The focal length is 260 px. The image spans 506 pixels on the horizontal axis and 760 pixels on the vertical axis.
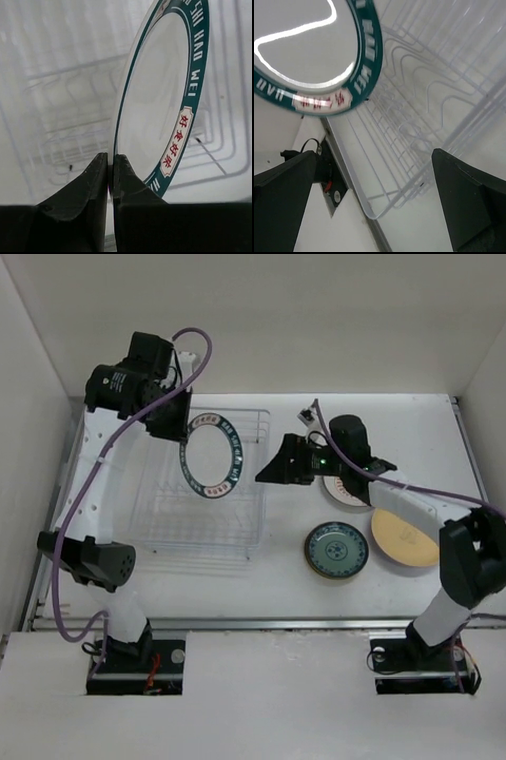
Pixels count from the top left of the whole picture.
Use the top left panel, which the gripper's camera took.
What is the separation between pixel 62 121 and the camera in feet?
1.441

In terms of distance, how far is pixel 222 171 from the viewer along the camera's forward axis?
0.488m

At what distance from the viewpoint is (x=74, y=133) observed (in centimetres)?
44.6

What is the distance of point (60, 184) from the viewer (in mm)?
471

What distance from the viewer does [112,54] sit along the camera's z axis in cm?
41.6

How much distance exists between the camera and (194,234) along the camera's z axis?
0.103ft

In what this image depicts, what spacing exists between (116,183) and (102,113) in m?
0.347

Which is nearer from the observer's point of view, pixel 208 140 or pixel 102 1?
pixel 102 1

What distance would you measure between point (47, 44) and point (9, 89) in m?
0.096

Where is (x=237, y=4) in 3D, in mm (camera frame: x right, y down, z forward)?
(174, -190, 409)

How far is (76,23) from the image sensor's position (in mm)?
399

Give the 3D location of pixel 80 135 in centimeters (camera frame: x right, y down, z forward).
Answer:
(-7.8, 1.6, 44.8)

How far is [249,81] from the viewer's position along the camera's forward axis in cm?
44.4

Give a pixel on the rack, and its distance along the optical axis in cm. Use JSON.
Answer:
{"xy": [59, 94], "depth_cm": 42.6}

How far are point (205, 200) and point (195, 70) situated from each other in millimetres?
340

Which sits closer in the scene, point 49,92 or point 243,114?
point 49,92

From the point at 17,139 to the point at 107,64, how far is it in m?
0.201

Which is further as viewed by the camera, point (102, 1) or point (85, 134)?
point (85, 134)
